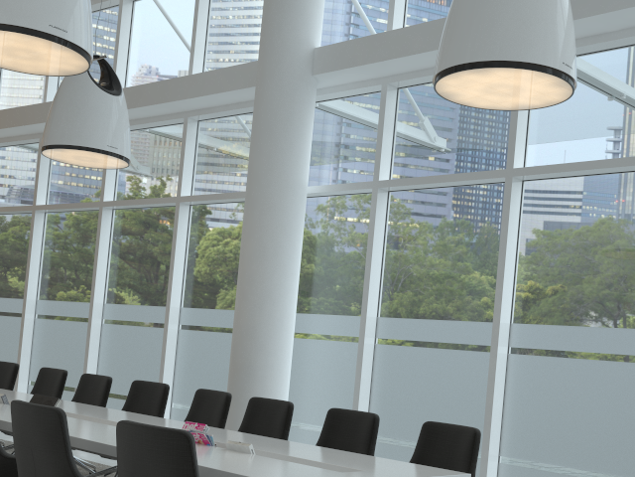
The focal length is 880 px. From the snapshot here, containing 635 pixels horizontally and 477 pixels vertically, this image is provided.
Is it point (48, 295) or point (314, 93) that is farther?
point (48, 295)

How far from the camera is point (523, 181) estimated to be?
822cm

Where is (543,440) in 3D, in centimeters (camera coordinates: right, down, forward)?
(199, 177, 761)

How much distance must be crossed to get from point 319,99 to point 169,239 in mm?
2897

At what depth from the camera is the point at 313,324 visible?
383 inches

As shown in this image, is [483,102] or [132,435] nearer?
[132,435]

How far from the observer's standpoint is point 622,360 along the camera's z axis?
724 cm

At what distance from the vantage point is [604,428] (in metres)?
7.23

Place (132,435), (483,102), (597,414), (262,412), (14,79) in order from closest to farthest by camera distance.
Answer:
(132,435) < (483,102) < (262,412) < (597,414) < (14,79)

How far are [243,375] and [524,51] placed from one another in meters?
4.97

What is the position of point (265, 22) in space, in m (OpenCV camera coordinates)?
(-0.55, -2.27, 9.65)

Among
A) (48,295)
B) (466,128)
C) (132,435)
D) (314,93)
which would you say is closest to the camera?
(132,435)

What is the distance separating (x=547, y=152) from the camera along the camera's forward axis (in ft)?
26.6

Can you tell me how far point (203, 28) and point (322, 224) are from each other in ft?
11.4

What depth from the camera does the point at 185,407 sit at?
10899mm

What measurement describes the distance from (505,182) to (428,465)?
3345mm

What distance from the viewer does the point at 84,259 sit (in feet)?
41.5

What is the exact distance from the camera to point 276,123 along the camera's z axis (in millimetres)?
9361

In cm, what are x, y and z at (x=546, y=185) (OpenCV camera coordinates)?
(207, -47, 805)

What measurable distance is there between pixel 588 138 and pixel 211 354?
205 inches

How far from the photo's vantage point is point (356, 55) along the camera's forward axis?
9.18 meters

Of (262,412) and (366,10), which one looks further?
(366,10)

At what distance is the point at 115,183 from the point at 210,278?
248 cm
